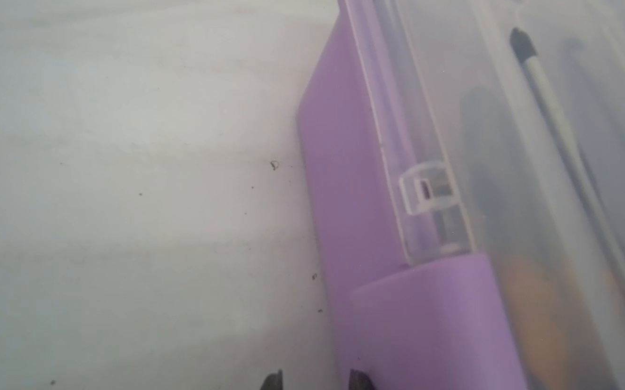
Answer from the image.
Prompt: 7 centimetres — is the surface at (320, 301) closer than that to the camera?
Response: nope

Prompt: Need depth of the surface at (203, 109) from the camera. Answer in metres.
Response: Roughly 0.147 metres from the viewpoint.

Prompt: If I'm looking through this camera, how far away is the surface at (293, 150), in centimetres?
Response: Depth: 15.6 centimetres.

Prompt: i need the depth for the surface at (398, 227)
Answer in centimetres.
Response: I'd estimate 8.4 centimetres.

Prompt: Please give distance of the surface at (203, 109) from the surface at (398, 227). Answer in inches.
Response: Roughly 4.2 inches in a straight line.

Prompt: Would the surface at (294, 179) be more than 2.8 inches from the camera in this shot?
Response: yep

